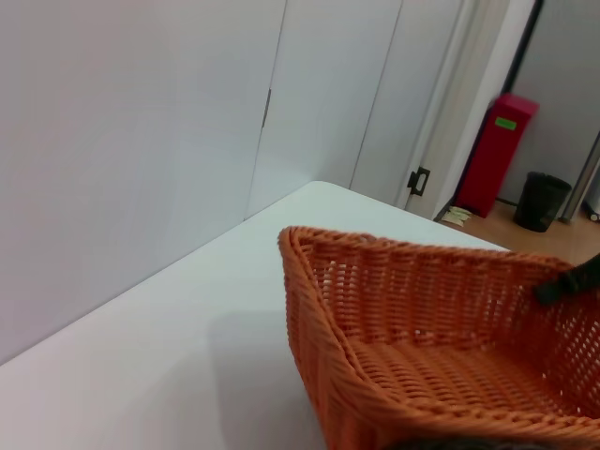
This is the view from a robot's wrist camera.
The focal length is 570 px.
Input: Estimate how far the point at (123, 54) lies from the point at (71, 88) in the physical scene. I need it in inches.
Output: Somewhere around 1.9 in.
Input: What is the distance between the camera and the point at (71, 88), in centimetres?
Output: The point at (71, 88) sits about 38.5 cm away.
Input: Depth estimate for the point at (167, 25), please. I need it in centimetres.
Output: Roughly 44.2 cm from the viewpoint.
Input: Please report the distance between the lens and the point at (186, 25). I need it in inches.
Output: Roughly 18.2 in from the viewpoint.
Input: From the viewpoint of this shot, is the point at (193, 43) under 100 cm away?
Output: Yes.
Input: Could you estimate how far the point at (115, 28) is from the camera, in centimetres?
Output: Estimated at 39.7 cm.
